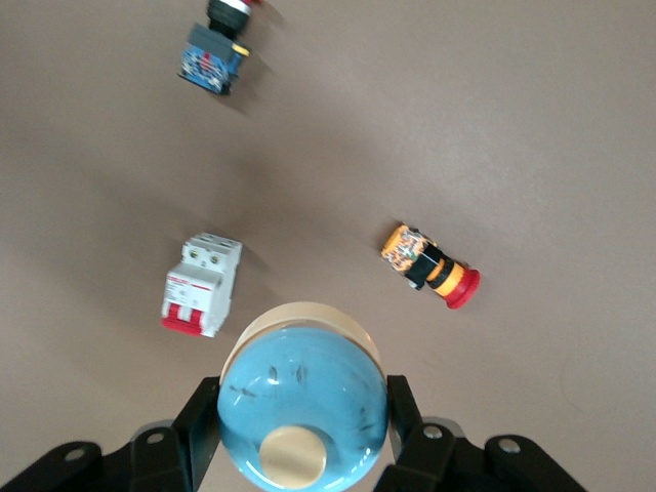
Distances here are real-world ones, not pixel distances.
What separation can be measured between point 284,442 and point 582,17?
33.7cm

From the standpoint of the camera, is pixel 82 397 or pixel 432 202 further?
pixel 82 397

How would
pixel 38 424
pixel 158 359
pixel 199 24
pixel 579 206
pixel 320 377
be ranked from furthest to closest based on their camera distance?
pixel 38 424, pixel 158 359, pixel 579 206, pixel 199 24, pixel 320 377

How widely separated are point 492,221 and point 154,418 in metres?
0.386

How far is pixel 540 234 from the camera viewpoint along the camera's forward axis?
0.325 metres

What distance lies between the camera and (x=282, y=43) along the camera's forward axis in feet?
0.994

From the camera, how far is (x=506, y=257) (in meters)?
0.333

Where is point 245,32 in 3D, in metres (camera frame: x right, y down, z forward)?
(-0.065, -0.166, 0.303)

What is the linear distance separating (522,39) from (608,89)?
2.95 inches

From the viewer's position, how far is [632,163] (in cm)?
30.4

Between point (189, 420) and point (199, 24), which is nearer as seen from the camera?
point (189, 420)

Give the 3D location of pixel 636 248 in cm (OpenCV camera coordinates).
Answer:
(25.0, 0.1, 32.1)

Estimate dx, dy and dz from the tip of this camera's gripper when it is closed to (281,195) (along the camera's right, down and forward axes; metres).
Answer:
(-0.031, -0.104, 0.172)

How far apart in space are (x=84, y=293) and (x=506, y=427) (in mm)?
426

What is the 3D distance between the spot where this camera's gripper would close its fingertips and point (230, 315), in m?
0.224

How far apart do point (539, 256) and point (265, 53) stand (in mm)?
276

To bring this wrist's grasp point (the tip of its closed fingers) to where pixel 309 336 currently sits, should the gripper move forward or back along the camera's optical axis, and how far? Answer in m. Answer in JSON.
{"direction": "back", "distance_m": 0.033}

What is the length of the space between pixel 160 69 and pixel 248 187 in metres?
0.116

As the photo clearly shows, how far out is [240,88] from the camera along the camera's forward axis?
1.034 ft

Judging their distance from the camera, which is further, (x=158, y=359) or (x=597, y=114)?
(x=158, y=359)

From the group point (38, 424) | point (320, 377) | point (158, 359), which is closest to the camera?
point (320, 377)

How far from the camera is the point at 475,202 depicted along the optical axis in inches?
12.71

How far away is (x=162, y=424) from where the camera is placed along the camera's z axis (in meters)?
0.119

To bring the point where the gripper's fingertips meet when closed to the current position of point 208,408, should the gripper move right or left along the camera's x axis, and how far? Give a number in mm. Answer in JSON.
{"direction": "left", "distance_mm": 31}

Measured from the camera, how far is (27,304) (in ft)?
1.275

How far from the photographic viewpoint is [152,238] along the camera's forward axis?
1.172ft

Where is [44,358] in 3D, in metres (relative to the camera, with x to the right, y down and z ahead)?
(-0.295, 0.114, 0.405)
